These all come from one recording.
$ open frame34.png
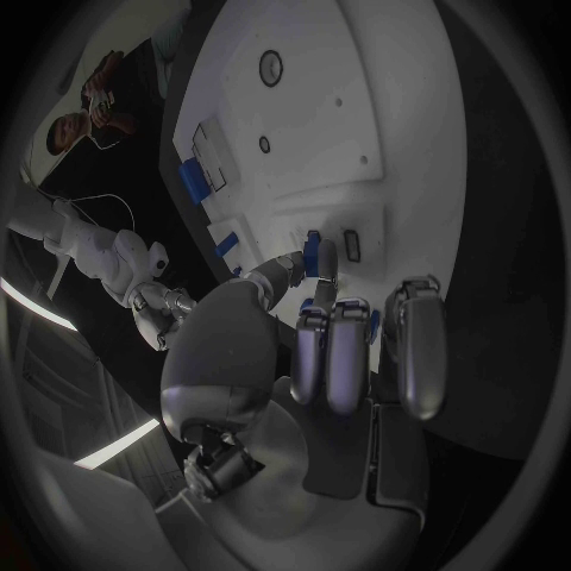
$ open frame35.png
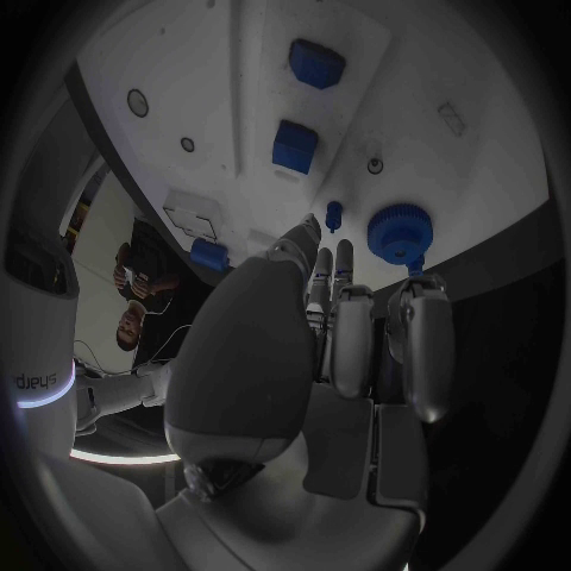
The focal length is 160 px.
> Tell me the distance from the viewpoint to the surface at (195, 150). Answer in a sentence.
The surface at (195, 150) lies at roughly 94 millimetres from the camera.
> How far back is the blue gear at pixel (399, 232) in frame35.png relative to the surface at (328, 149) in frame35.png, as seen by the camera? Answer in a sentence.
Along the optical axis, the blue gear at pixel (399, 232) in frame35.png is offset behind the surface at (328, 149) in frame35.png by 29 millimetres.
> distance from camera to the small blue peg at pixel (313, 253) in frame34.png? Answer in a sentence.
The small blue peg at pixel (313, 253) in frame34.png has a depth from the camera of 126 millimetres.
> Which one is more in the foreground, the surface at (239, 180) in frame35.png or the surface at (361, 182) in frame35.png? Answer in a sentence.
When the surface at (239, 180) in frame35.png and the surface at (361, 182) in frame35.png are compared by distance to the camera, the closer is the surface at (361, 182) in frame35.png.
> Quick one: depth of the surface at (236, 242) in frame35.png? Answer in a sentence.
The range from the camera to the surface at (236, 242) in frame35.png is 231 millimetres.
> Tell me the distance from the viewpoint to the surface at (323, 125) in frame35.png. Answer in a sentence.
Looking through the camera, the surface at (323, 125) in frame35.png is about 70 millimetres away.
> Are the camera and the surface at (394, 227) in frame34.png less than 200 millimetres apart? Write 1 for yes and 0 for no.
1
